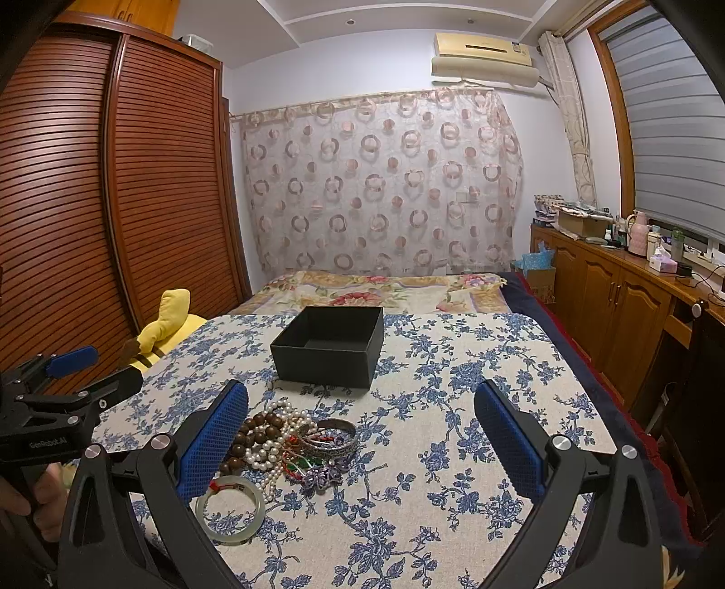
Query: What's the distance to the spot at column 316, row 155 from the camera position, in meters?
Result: It's about 1.999 meters away.
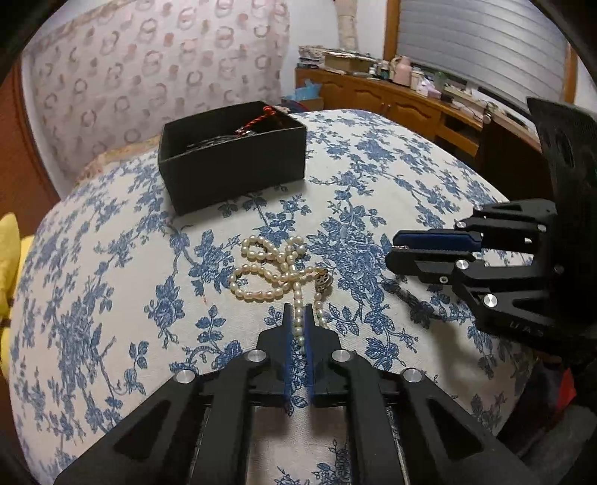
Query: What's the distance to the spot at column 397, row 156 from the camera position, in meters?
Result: It's about 0.272 meters away.
